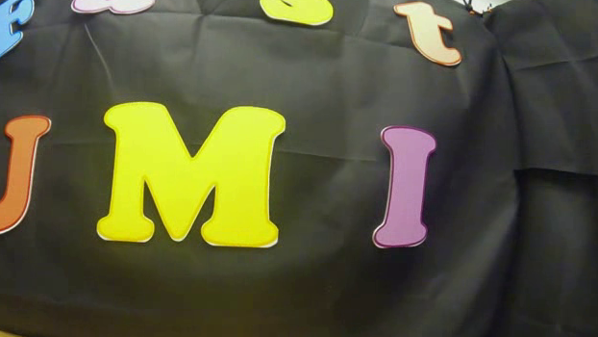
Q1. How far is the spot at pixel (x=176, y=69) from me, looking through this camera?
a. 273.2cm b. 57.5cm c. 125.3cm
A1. b. 57.5cm

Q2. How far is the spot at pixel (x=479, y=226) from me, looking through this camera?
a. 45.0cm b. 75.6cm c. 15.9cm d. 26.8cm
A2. b. 75.6cm

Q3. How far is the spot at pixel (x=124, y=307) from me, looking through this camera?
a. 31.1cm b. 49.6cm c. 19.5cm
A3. b. 49.6cm

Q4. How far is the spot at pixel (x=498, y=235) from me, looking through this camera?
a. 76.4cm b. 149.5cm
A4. a. 76.4cm

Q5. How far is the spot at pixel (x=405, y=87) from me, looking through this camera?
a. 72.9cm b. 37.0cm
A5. a. 72.9cm

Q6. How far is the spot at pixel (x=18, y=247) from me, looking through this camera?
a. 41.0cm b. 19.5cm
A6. a. 41.0cm

